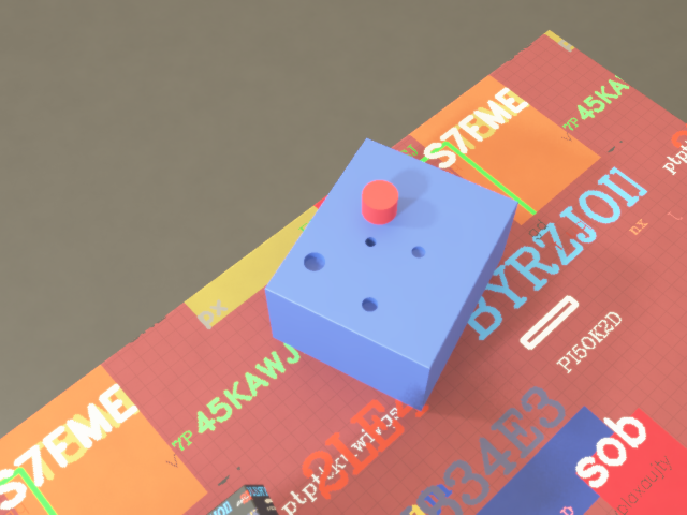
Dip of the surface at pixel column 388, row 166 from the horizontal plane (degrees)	0°
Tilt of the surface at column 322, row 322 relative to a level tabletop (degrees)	89°
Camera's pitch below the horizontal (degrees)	59°
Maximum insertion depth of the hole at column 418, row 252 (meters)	0.003m
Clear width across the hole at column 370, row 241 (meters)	0.007m
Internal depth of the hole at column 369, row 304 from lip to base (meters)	0.006m
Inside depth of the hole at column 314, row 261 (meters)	0.006m
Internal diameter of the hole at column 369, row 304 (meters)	0.009m
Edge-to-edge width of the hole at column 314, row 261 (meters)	0.013m
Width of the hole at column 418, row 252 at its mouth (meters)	0.008m
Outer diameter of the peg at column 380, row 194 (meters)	0.021m
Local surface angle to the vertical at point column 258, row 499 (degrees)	32°
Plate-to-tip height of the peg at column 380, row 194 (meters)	0.016m
